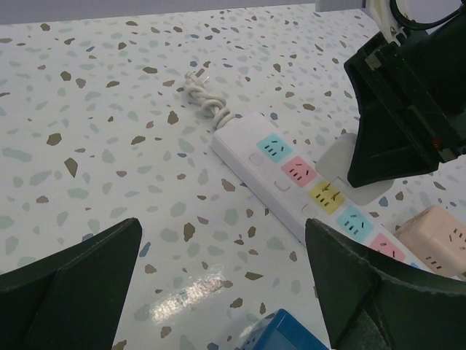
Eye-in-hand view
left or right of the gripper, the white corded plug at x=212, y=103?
left
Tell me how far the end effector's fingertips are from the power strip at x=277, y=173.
7.3 inches
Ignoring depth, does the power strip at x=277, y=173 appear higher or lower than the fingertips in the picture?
higher
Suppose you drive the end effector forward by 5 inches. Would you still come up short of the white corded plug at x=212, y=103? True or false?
true
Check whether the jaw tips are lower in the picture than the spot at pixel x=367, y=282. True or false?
false
